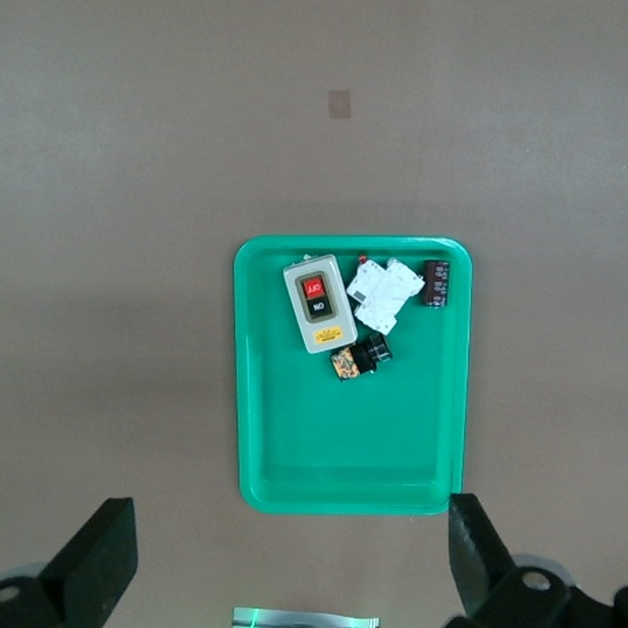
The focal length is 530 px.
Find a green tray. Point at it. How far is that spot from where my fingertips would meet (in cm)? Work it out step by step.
Where the fingertips would meet: pixel (295, 506), depth ≈ 16.4 cm
Green tray: pixel (371, 443), depth ≈ 65.0 cm
Ahead = object depth - fingertip depth = 65.0 - 16.4 = 48.6 cm
Right of the fingertips ≈ 6.3 cm
Down from the fingertips ≈ 10.7 cm
Straight-line distance = √(ahead² + right² + down²) = √(48.6² + 6.3² + 10.7²) = 50.2 cm
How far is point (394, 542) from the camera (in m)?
0.675
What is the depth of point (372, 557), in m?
0.680
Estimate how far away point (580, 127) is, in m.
0.584
